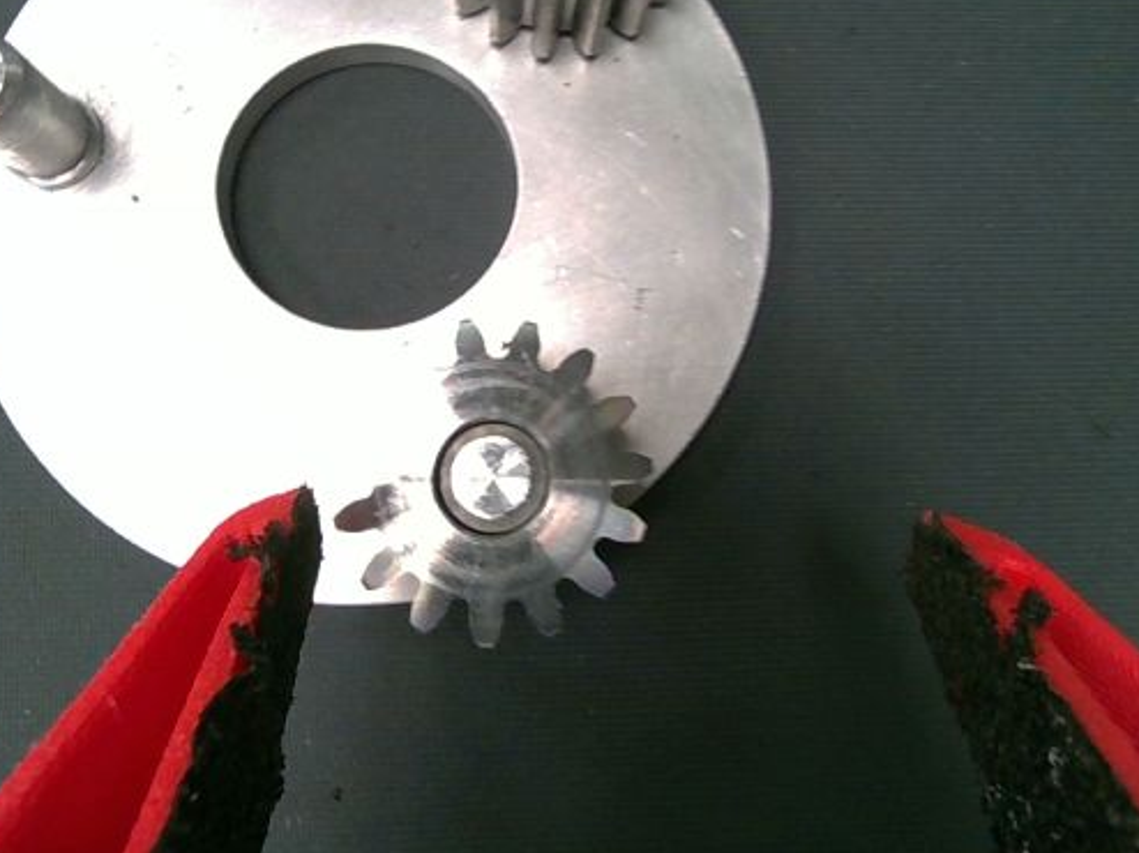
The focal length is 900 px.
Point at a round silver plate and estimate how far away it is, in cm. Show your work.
Pixel: (178, 397)
Opposite edges: (15, 42), (703, 423)
Apparent span = sqrt((703 - 15)^2 + (423 - 42)^2) = 786 px
Physical span ≈ 12.6 cm
Depth = focal length * physical span / apparent span = 900 * 12.6 / 786 = 14.4 cm
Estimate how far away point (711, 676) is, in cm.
14.0
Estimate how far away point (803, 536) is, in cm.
14.4
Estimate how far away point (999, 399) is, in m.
0.150
